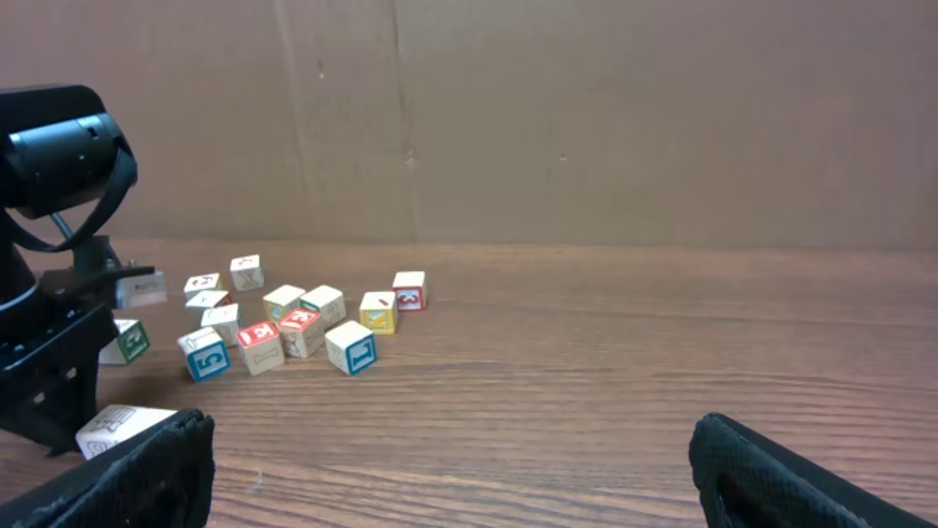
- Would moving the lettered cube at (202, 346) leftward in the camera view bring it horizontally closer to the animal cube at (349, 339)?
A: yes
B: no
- B: no
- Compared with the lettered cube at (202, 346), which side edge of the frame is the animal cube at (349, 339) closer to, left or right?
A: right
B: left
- A: right
